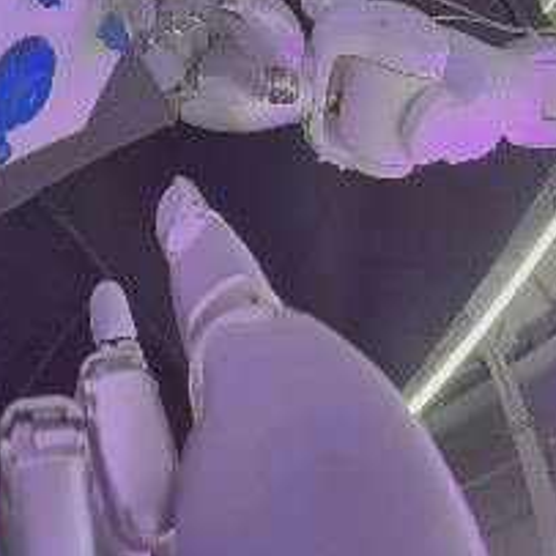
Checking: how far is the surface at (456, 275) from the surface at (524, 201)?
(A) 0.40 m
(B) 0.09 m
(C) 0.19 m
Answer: (A)
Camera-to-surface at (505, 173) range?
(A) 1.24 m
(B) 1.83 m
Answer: (A)
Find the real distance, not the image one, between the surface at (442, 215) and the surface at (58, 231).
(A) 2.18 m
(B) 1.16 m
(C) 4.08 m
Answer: (B)
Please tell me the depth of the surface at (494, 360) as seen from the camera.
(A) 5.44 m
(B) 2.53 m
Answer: (B)
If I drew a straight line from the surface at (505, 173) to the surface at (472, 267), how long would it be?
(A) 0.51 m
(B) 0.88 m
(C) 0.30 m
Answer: (C)
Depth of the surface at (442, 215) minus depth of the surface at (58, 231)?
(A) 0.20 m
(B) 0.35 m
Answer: (B)
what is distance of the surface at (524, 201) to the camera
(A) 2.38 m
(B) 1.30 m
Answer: (B)
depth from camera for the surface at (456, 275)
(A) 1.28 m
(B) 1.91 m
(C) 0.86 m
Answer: (A)
